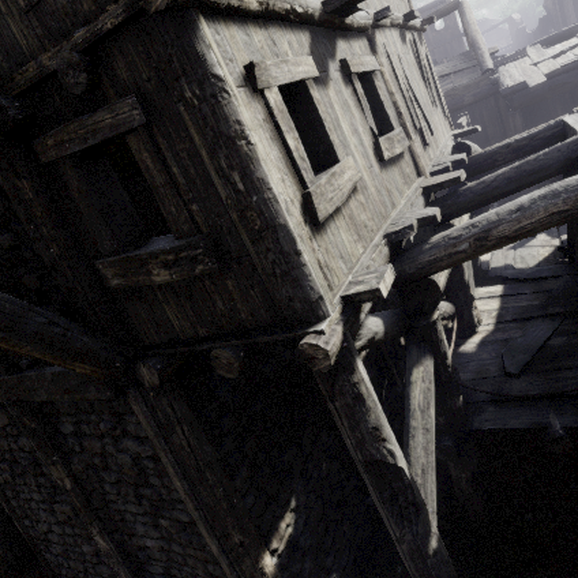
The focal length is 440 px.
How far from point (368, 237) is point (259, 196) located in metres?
1.88

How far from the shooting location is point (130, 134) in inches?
139

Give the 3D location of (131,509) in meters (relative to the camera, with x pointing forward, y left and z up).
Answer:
(6.03, 2.05, -2.87)

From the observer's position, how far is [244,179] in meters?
3.29

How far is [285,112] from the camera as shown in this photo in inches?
150

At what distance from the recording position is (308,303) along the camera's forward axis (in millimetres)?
3584

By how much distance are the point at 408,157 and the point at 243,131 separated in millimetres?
4468

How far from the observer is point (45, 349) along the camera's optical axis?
4141mm

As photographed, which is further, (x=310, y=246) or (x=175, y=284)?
(x=175, y=284)

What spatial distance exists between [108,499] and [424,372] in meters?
4.58

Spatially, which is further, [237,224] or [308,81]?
[308,81]

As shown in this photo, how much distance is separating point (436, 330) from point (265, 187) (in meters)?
3.23

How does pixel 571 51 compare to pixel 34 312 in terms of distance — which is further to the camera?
pixel 571 51

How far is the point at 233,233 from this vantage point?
3.60 metres

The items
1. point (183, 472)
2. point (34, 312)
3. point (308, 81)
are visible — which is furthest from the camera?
point (183, 472)

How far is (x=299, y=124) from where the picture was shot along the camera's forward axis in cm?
459

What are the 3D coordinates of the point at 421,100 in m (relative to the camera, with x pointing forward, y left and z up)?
(8.53, -2.71, 3.85)

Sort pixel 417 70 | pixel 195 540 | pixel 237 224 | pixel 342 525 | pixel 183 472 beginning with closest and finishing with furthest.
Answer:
1. pixel 237 224
2. pixel 183 472
3. pixel 195 540
4. pixel 342 525
5. pixel 417 70

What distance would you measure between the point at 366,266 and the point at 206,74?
7.70 feet

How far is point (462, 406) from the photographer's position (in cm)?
605

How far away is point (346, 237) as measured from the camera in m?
4.39

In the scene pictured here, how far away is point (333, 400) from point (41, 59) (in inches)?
146

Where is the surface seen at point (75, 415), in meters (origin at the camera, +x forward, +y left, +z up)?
(5.68, 2.64, -1.55)
